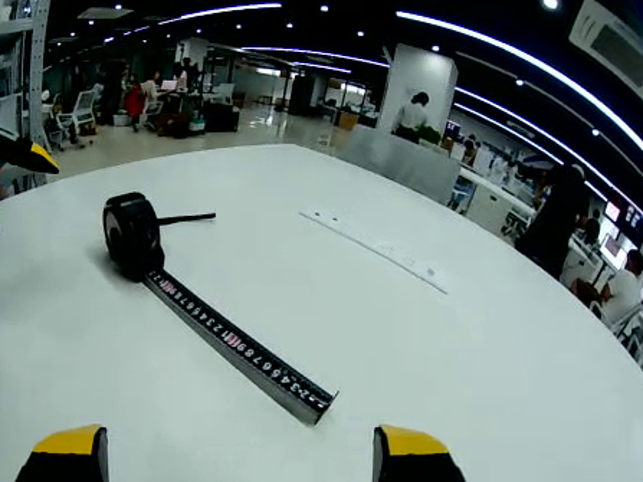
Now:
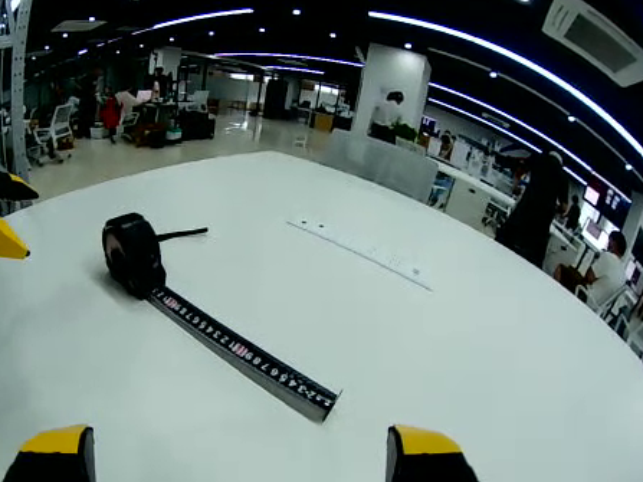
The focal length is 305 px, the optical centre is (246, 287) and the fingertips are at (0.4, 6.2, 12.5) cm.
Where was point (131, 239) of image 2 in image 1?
[130, 218]
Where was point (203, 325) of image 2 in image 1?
[197, 312]
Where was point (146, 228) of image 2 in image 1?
[146, 207]
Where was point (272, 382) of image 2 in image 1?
[264, 377]
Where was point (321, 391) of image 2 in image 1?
[315, 390]
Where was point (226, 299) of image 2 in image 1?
[226, 287]
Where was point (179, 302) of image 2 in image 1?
[174, 286]
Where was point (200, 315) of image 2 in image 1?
[195, 301]
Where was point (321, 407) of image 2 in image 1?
[314, 409]
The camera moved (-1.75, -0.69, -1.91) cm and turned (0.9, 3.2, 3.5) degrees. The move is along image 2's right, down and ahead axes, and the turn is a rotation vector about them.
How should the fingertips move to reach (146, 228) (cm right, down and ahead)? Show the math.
Match in image 1: (146, 207)
Lens distortion: small
With the camera's turn undone = (146, 207) rotated by (-0.9, -3.2, -3.5) degrees = (123, 217)
Shift in x = 123 - 146 = -23 px
Pixels from centre = 123 - 246 = -123 px
Depth = (focal length * move right - pixels from centre * move ahead) / shift = (305 * (-1.75) - (-123) * (-1.91)) / (-23) = (-533.75 - 234.93) / (-23) = -768.68 / (-23) = 33.4 cm
Right of the camera ≈ -11.6 cm
Down from the camera ≈ -6.8 cm
Offset = (right, down, depth) - fingertips = (-11.6, -6.8, 33.4) - (0.4, 6.2, 12.5) = (-12.0, -13.0, 20.9) cm
Between the fingers? no
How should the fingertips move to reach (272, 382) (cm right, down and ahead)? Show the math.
Match in image 1: (264, 377)
Lens distortion: small
With the camera's turn undone = (264, 377) rotated by (-0.9, -3.2, -3.5) degrees = (253, 381)
Shift in x = 253 - 272 = -19 px
Pixels from centre = 253 - 246 = 7 px
Depth = (focal length * move right - pixels from centre * move ahead) / shift = (305 * (-1.75) - 7 * (-1.91)) / (-19) = (-533.75 - (-13.37)) / (-19) = -520.38 / (-19) = 27.4 cm
Right of the camera ≈ 2.4 cm
Down from the camera ≈ 8.8 cm
Offset = (right, down, depth) - fingertips = (2.4, 8.8, 27.4) - (0.4, 6.2, 12.5) = (2.0, 2.6, 14.9) cm
Between the fingers? no
